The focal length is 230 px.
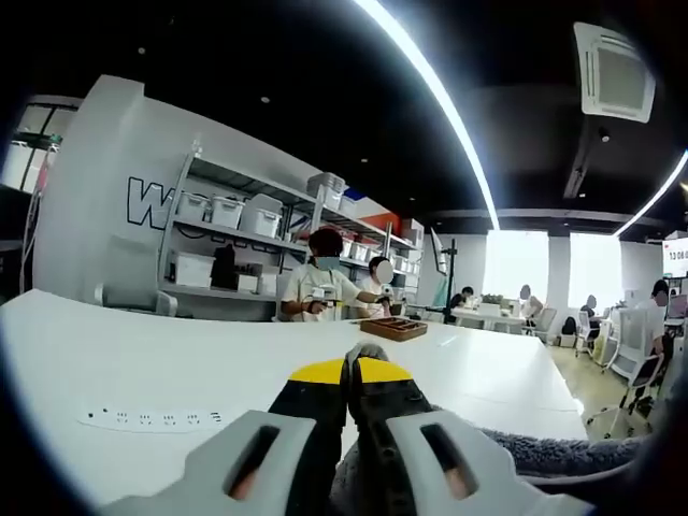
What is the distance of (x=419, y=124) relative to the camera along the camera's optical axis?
2.206 meters

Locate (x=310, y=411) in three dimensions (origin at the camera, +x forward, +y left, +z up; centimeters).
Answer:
(6.2, 1.2, -5.1)

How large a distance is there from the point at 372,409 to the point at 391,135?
9.616 feet

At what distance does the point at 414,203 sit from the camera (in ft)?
14.732

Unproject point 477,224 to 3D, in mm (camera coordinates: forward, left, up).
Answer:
(4956, -3226, 820)

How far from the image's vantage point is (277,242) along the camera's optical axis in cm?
213.4

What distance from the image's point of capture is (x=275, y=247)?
9.314 feet

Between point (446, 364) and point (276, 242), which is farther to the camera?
point (276, 242)

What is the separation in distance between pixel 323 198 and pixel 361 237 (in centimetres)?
155.8

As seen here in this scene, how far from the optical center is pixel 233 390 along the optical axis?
1.158ft

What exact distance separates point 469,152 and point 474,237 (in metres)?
3.783

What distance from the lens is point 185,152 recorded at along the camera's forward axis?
1.818 m

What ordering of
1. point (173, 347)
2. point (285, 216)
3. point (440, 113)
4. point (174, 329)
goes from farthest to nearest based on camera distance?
point (285, 216) → point (440, 113) → point (174, 329) → point (173, 347)

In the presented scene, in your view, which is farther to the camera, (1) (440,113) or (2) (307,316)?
(1) (440,113)

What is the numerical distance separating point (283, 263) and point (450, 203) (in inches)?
137.53

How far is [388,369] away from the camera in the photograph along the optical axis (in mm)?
89

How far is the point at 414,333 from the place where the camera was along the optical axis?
1094 millimetres

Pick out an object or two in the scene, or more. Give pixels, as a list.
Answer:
- white desk (161,366)
